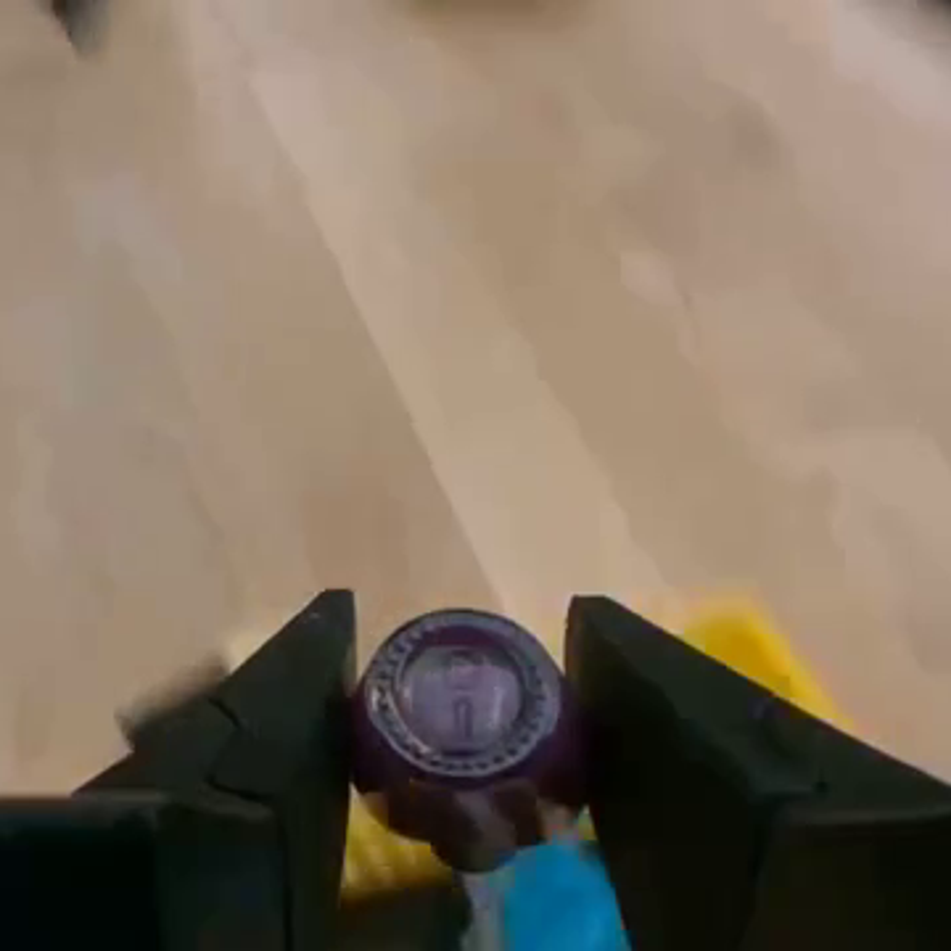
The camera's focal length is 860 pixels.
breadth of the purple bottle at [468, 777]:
2.1cm.
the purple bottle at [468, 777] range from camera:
7.8cm.
